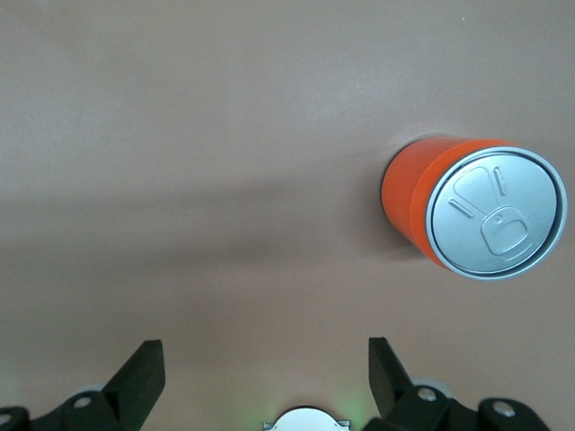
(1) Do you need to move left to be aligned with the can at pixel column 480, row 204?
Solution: Nope
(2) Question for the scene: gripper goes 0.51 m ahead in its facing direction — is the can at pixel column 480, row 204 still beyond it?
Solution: Nope
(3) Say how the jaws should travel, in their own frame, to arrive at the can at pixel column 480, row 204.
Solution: 0.241 m right, 0.046 m up, 0.253 m forward
